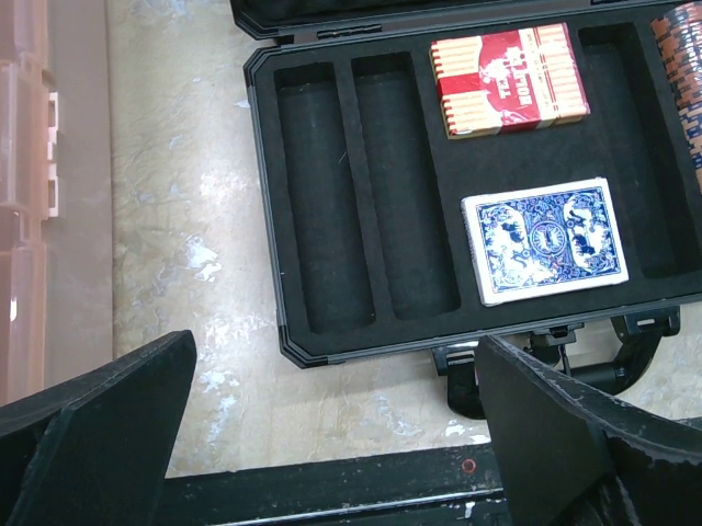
> the point at x=180, y=388 further than 6 cm from cam
Return a boolean.
true
> Now determine: the point at x=70, y=215 or the point at x=421, y=491, which is farther from the camera?
the point at x=421, y=491
> In three-dimensional space, how far apart are the point at x=180, y=388 and the point at x=221, y=504, in centimetres?
22.4 cm
> Range to the point at x=312, y=358, in centimetres?
27.8 cm
> So how far away from us is the point at x=63, y=92 in this picture, in centimetres?
27.1 cm
